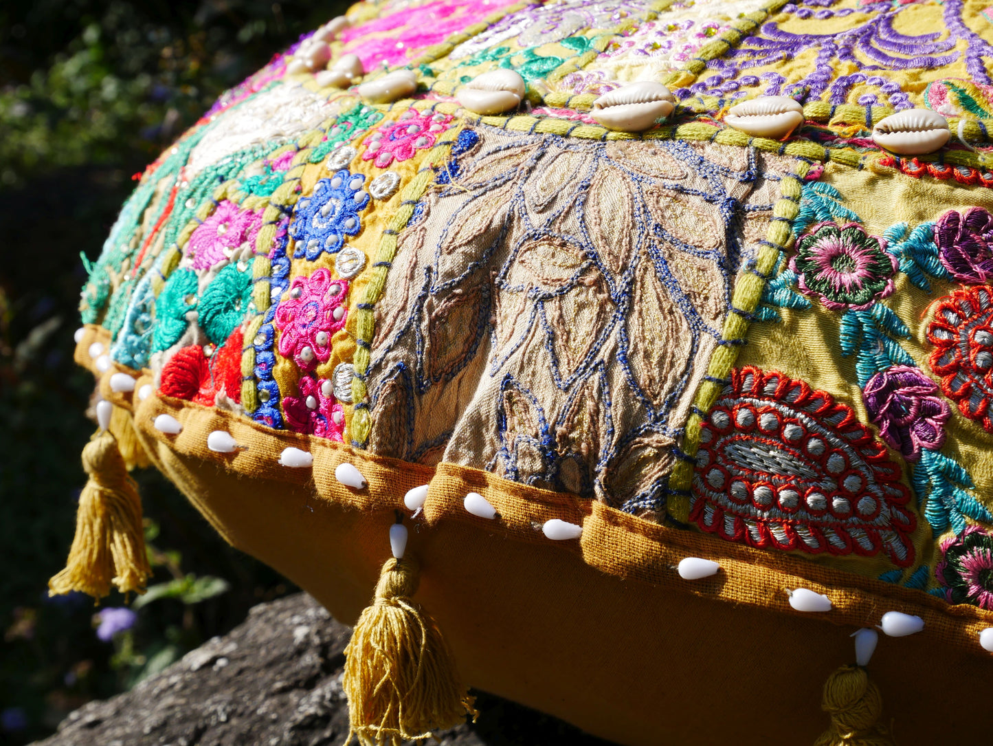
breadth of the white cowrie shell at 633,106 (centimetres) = 1.1
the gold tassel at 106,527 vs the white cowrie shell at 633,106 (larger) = gold tassel
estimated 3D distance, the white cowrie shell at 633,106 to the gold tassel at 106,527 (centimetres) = 18.8
